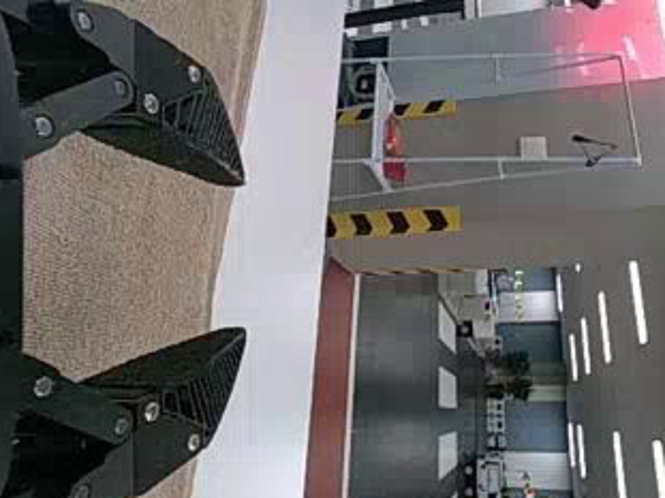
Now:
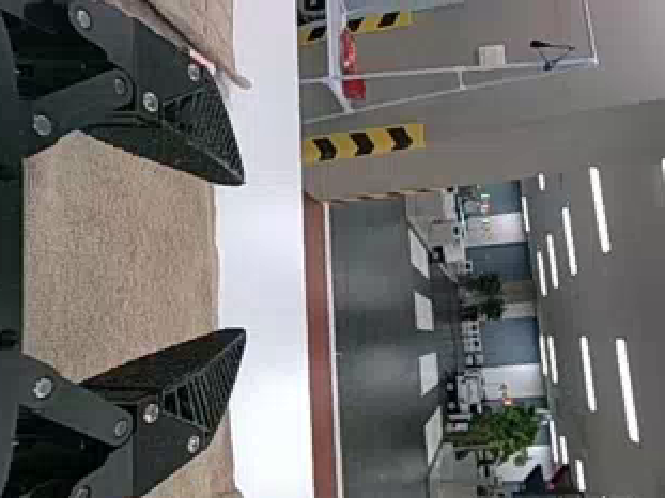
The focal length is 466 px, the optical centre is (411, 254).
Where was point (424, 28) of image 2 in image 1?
[468, 117]
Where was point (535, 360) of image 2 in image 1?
[562, 449]
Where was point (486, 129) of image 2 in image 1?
[523, 218]
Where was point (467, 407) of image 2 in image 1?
[485, 495]
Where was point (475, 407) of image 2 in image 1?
[494, 496]
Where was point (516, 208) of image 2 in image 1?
[550, 287]
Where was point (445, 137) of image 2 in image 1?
[481, 223]
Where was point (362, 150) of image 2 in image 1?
[397, 229]
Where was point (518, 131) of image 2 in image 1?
[556, 222]
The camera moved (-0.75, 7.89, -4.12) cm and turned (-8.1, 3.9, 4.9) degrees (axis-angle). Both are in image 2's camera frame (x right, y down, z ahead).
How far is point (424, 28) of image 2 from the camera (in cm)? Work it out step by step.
Same point in image 1: (468, 117)
Lens distortion: small
Corrected for the turn = (468, 117) rotated by (8.1, -3.9, -4.9) degrees = (423, 40)
Shift in y = 40 - 28 = 12 px
Pixels from centre = 40 - 254 = -214 px
Depth = (focal length * move down - pixels from centre * move ahead) / shift = (466 * 7.89 - (-214) * (-4.12)) / 12 = (3676.74 - 881.68) / 12 = 2795.06 / 12 = 232.9 cm
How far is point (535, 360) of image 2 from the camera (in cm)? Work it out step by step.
Same point in image 1: (562, 449)
Lens distortion: small
Corrected for the turn = (562, 449) rotated by (8.1, -3.9, -4.9) degrees = (534, 361)
Shift in x = 534 - 535 = -1 px, too small to triangulate
Depth: about 1113.4 cm
